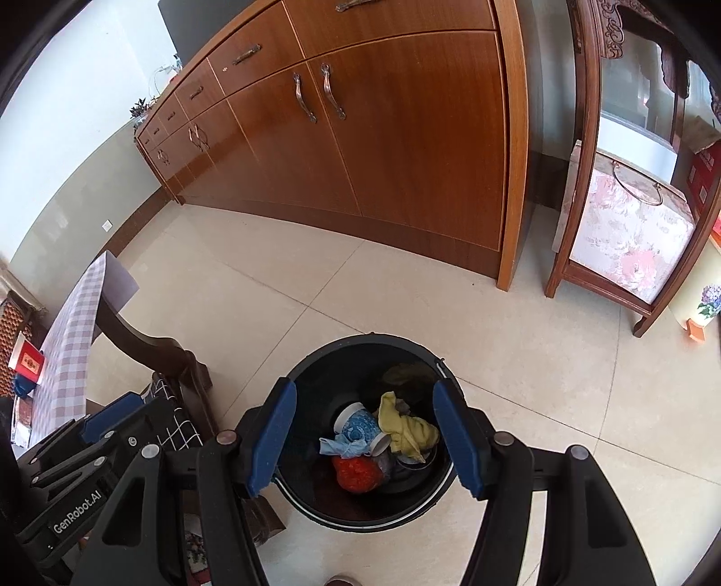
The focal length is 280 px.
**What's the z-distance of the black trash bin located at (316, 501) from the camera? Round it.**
28cm.

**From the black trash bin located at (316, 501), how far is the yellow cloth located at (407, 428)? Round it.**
19cm.

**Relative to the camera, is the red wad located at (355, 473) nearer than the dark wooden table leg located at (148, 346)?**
Yes.

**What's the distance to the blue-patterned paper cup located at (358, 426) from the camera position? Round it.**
43cm.

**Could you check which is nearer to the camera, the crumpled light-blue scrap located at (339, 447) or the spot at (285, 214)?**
The crumpled light-blue scrap located at (339, 447).

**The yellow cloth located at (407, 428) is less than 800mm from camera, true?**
Yes.

